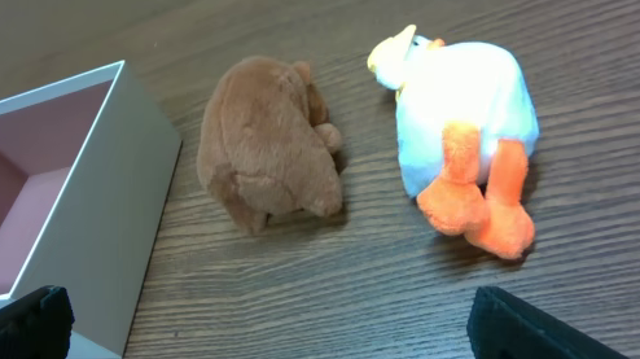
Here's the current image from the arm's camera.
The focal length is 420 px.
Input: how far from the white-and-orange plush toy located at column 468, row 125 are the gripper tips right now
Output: About 0.155 m straight-line.
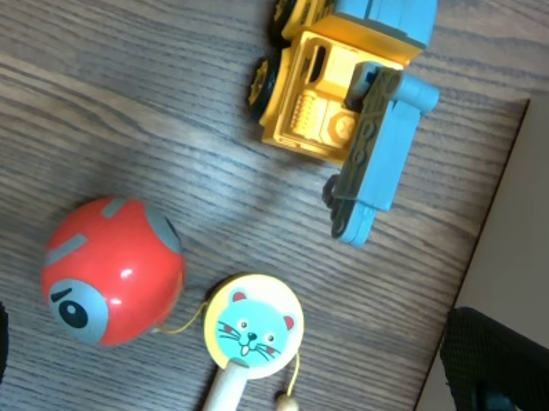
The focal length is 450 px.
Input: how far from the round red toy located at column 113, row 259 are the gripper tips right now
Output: About 0.078 m straight-line.
